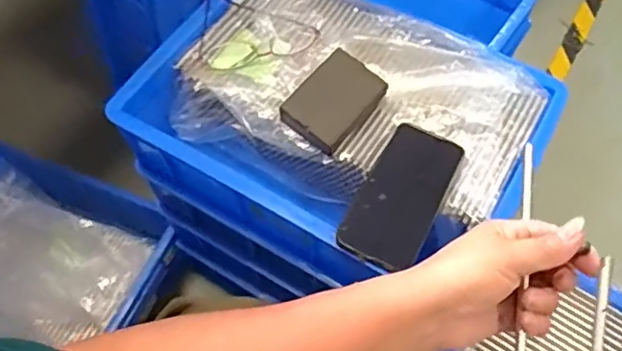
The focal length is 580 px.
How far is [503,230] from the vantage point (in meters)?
0.38

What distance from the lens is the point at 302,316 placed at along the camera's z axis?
0.35 metres

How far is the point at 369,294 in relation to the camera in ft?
1.17

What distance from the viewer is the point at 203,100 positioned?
2.089ft

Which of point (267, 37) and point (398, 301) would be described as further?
point (267, 37)

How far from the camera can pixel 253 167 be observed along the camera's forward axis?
0.67m

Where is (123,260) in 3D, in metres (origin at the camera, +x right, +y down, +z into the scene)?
(-0.265, 0.121, 0.839)

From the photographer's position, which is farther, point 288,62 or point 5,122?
point 5,122

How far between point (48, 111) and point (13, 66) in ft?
0.35

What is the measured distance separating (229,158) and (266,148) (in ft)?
0.17

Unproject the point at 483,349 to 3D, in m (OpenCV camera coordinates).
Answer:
(0.210, 0.212, 0.679)

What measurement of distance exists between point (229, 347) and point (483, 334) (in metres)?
0.17

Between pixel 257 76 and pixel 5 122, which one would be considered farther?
pixel 5 122

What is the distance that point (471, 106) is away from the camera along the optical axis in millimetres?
624

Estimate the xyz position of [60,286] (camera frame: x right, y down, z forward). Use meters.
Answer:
(-0.343, 0.153, 0.817)

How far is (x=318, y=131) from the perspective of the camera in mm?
592

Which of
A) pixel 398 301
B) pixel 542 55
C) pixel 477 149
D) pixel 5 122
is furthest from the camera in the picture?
pixel 5 122

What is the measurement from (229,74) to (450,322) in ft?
1.28

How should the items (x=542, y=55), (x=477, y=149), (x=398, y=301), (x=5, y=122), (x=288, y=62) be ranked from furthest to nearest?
(x=5, y=122) > (x=542, y=55) > (x=288, y=62) > (x=477, y=149) > (x=398, y=301)

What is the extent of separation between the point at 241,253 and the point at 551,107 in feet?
1.42

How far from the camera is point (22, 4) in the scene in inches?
48.68

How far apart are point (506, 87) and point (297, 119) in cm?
23.2

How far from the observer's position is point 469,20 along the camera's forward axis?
96.4 centimetres
